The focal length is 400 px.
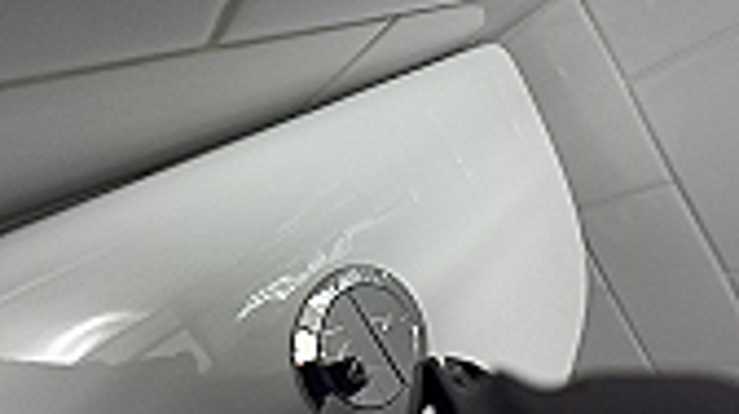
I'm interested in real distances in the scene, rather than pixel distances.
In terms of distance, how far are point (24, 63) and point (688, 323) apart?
405 millimetres

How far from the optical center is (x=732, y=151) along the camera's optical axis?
24.7 centimetres

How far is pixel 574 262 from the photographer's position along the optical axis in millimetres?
250

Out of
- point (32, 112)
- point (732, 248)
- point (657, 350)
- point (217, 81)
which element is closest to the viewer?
point (32, 112)

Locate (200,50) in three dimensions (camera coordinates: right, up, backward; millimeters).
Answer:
(-40, 41, -96)

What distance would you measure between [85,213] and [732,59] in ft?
1.086

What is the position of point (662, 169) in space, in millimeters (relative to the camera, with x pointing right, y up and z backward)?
(209, 34, -275)

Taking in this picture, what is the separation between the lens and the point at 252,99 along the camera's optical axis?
0.145 metres

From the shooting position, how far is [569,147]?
31.0 cm

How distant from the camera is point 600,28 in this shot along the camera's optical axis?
265mm

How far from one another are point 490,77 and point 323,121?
0.142 m

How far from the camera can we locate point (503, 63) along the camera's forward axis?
0.902ft

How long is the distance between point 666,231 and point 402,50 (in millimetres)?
242

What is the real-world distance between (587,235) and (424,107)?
8.05 inches

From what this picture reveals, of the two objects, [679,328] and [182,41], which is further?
[679,328]

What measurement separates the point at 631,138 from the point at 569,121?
43 mm

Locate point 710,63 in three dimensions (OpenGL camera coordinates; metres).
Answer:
(0.209, 0.093, -0.236)

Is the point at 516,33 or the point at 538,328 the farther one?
the point at 516,33

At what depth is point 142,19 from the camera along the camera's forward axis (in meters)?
0.076

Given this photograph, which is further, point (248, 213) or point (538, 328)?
point (538, 328)

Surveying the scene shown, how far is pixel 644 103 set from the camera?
0.266 m

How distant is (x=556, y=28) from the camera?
0.281 meters

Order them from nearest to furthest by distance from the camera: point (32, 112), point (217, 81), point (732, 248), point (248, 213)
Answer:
point (32, 112) < point (217, 81) < point (248, 213) < point (732, 248)
